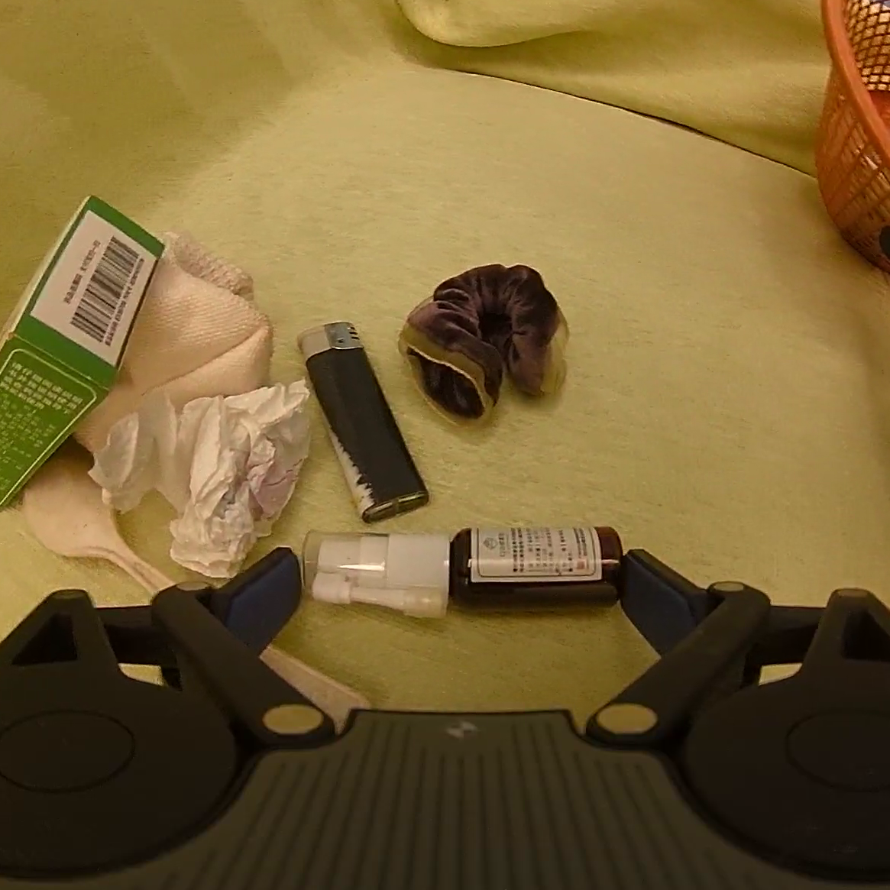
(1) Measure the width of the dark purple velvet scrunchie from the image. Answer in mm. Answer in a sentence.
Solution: The span of the dark purple velvet scrunchie from edge to edge is 54 millimetres.
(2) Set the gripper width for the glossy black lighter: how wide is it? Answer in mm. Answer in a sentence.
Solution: The real-world width of the glossy black lighter is close to 21 millimetres.
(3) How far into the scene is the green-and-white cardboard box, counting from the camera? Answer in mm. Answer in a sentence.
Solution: The green-and-white cardboard box appears at a camera distance of 105 millimetres.
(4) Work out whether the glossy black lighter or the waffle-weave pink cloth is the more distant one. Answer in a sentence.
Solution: Of the pair the glossy black lighter and the waffle-weave pink cloth, the one farther out is the glossy black lighter.
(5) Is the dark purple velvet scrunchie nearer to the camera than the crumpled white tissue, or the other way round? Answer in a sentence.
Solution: Checking the crumpled white tissue against the dark purple velvet scrunchie, the one with less depth is the crumpled white tissue.
